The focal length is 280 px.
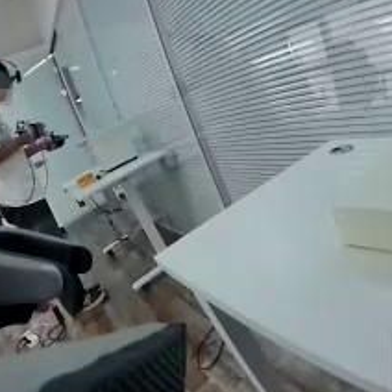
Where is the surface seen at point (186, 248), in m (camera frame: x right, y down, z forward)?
(-0.020, 0.097, 0.524)

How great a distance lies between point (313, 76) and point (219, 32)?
445 millimetres

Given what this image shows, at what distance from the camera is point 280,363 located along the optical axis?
3.256 ft

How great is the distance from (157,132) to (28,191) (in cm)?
90.1

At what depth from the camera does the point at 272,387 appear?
0.65 meters

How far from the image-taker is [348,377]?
19.1cm

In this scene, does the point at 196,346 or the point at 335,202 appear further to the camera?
the point at 196,346

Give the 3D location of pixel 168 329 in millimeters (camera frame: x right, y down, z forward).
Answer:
(-11, 47, 97)

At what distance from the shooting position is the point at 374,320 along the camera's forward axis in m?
0.21

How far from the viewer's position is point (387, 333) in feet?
0.64

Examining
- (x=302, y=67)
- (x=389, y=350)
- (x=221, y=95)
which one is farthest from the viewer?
(x=221, y=95)

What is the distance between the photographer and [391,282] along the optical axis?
0.788 feet

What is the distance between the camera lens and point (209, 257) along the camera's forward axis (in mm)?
457

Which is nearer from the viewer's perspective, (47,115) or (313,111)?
(313,111)

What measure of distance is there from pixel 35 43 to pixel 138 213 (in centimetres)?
342.1

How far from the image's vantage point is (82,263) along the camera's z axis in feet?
0.85

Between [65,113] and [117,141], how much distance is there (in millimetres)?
2424

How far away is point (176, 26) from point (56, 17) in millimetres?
2481

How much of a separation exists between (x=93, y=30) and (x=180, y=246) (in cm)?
217.2

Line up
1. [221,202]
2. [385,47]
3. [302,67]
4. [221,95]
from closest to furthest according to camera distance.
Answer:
[385,47], [302,67], [221,95], [221,202]

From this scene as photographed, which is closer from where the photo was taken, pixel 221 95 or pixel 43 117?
pixel 221 95

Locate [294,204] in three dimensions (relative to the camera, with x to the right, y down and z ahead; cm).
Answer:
(18.3, 1.6, 50.0)

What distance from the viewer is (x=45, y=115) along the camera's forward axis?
3.79 meters
